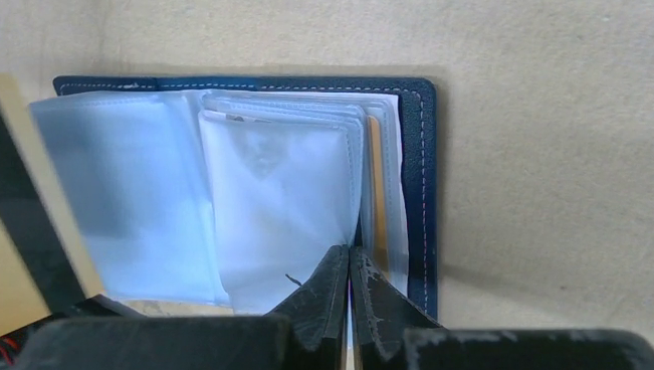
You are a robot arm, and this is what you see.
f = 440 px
Which object has the greater depth, the point at column 632, row 314 or the point at column 202, row 4? Return JSON.
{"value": "point at column 202, row 4"}
In this picture, how far from the camera is the point at column 577, row 203? (in cm) Return JSON.
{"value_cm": 12.0}
farther from camera: the point at column 547, row 199 than the point at column 26, row 236? Return JSON.
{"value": false}
Estimate depth: the point at column 555, row 299. (in cm) Return JSON.
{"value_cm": 13.4}
Let me know the depth of the point at column 380, row 240. (in cm) Return JSON.
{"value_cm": 14.4}
how far is it the point at column 632, row 314 to the point at column 380, row 240
(in cm) Return JSON.
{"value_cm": 8.0}
